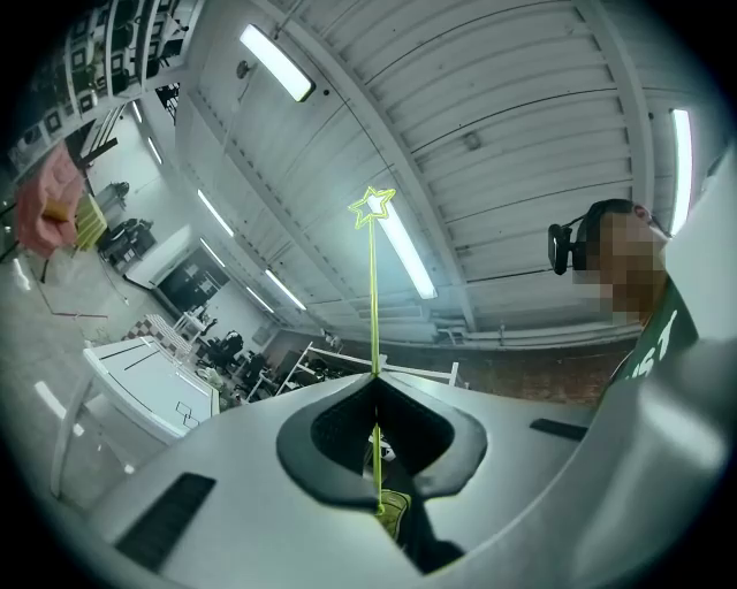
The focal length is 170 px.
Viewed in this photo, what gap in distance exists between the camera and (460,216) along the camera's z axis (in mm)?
1506

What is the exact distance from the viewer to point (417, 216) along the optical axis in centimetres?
170.5

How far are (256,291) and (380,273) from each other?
509.4 cm

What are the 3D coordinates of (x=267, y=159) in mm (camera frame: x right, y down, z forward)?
(-1425, -1834, 1850)

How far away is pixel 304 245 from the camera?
264.3 centimetres

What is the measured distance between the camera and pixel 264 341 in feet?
20.171

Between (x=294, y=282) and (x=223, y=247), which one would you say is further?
(x=223, y=247)

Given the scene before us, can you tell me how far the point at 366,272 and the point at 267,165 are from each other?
7.132ft

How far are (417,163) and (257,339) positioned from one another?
737.5 centimetres

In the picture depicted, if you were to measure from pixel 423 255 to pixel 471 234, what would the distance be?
24.05 inches

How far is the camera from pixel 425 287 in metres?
1.808

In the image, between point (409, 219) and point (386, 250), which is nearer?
point (409, 219)

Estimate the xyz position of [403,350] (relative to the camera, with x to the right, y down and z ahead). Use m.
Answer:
(0.597, 1.076, 3.044)

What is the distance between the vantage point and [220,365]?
342.7 centimetres

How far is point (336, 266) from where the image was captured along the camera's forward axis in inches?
114.53

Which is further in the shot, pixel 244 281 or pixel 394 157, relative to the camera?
pixel 244 281

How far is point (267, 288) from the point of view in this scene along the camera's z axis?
5386 mm
